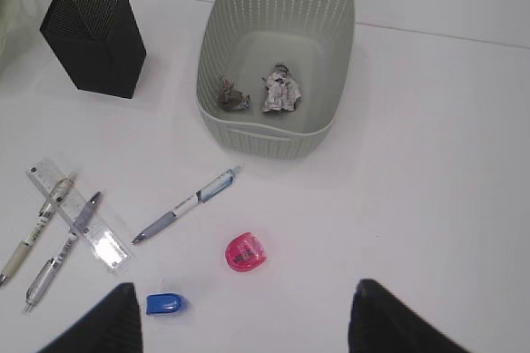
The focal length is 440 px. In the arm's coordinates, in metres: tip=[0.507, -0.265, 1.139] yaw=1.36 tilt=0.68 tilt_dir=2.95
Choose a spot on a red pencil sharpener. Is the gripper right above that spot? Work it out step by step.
Red pencil sharpener: at (247, 253)
Where the gripper would land: (243, 309)
Offset right in the picture ≈ 0.005 m
Offset up in the picture ≈ 0.057 m
Picture right, in the arm's axes = (cos(yaw), sin(yaw)) = (cos(1.36), sin(1.36)) = (0.209, 0.978)
Picture up, in the arm's axes = (-sin(yaw), cos(yaw)) = (-0.978, 0.209)
Move = offset right × picture right + offset up × picture up = 0.005 × (0.209, 0.978) + 0.057 × (-0.978, 0.209) = (-0.055, 0.017) m
Target = tip + move = (0.507, -0.265) + (-0.055, 0.017) = (0.452, -0.248) m
Length of the move = √((-0.055)² + 0.017²) = 0.058 m
Lined up (within 0.02 m)? 0.058 ≥ 0.02, so no
